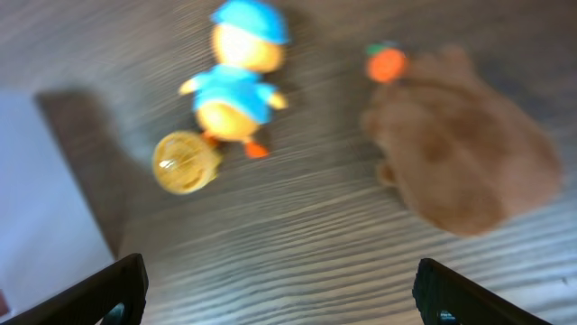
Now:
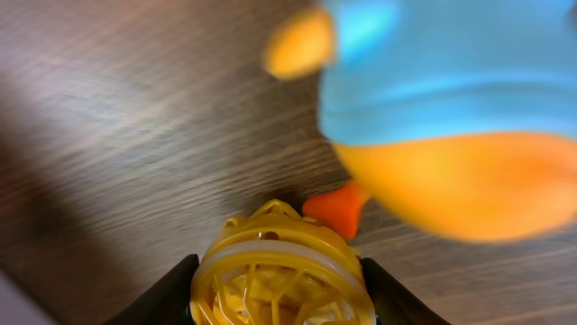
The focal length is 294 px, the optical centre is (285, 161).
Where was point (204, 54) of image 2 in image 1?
[174, 88]
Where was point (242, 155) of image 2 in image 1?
[184, 127]
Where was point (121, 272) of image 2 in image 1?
[126, 183]
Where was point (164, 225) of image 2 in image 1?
[149, 158]
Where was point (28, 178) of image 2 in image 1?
[99, 134]
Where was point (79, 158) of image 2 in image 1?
[121, 126]
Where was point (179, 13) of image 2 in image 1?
[168, 74]
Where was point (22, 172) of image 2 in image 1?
[97, 131]
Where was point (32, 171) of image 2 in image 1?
[101, 131]
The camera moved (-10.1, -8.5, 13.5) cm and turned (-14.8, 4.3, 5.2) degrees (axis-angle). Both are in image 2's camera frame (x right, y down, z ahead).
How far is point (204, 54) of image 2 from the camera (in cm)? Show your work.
Match in image 1: (174, 88)
Lens distortion: small
With the camera's turn undone = (174, 88) rotated by (14.8, -4.3, -5.2) degrees = (124, 9)
Parallax in x = 124 - 204 = -80 px
Pixels from centre = 124 - 285 = -161 px
Depth = (focal length * move right - pixels from centre * move ahead) / parallax = (294 * (-10.1) - (-161) * 13.5) / (-80) = (-2969.4 - (-2173.5)) / (-80) = -795.9 / (-80) = 9.9 cm
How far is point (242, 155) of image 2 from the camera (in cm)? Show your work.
Match in image 1: (184, 127)
Lens distortion: small
With the camera's turn undone = (184, 127) rotated by (14.8, -4.3, -5.2) degrees = (145, 55)
Parallax in y = 55 - 155 = -100 px
Pixels from centre = 55 - 161 = -106 px
Depth = (focal length * move down - pixels from centre * move ahead) / parallax = (294 * (-8.5) - (-106) * 13.5) / (-100) = (-2499 - (-1431)) / (-100) = -1068 / (-100) = 10.7 cm
